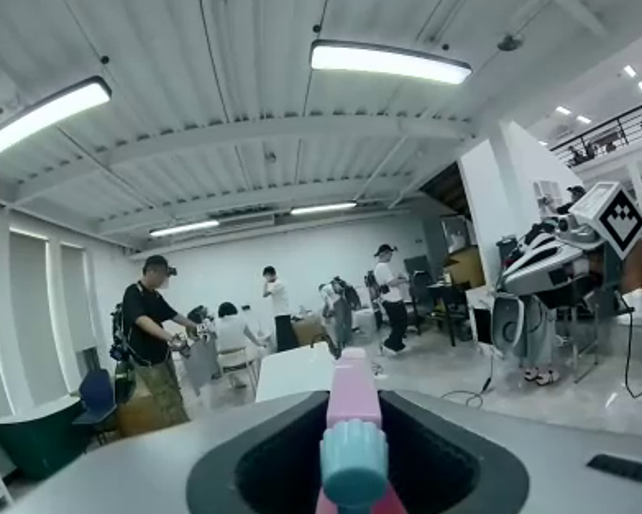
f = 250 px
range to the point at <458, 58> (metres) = 1.770
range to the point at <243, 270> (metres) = 5.451
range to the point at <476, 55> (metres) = 1.703
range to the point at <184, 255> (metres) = 5.367
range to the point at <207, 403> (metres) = 3.154
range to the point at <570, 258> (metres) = 0.200
